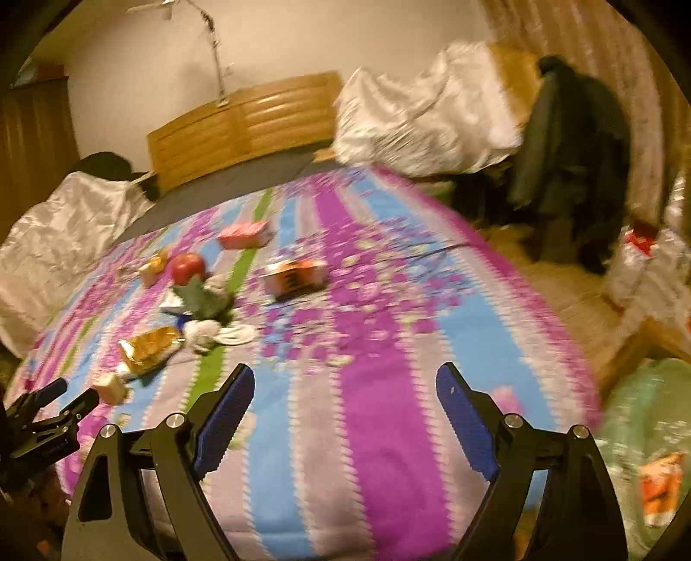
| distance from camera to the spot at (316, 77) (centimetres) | 137.1 |
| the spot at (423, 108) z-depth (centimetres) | 110.6 |
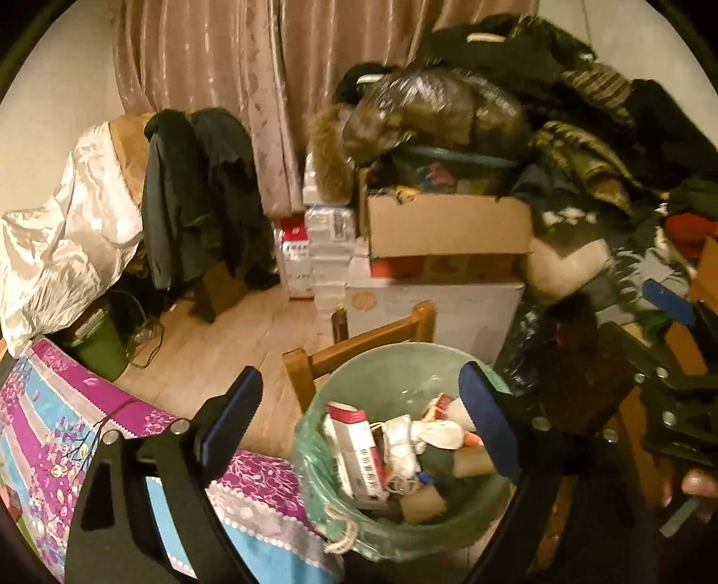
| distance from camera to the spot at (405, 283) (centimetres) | 70.7 |
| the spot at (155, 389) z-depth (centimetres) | 89.3 |
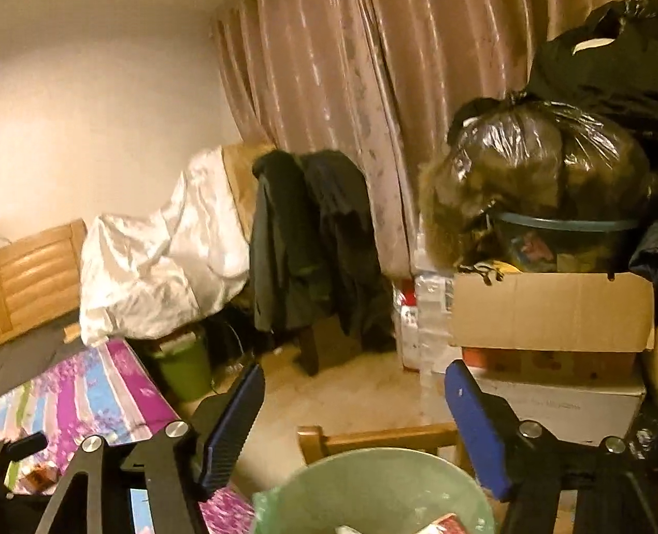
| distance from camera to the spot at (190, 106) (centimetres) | 202.9 |
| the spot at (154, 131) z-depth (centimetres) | 188.1 |
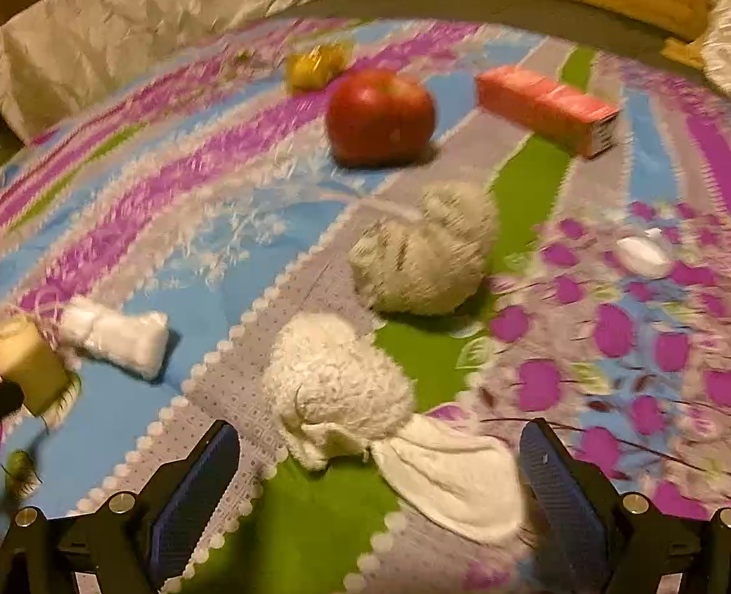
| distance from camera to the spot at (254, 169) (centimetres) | 26.2 |
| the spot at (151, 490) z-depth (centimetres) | 7.1 |
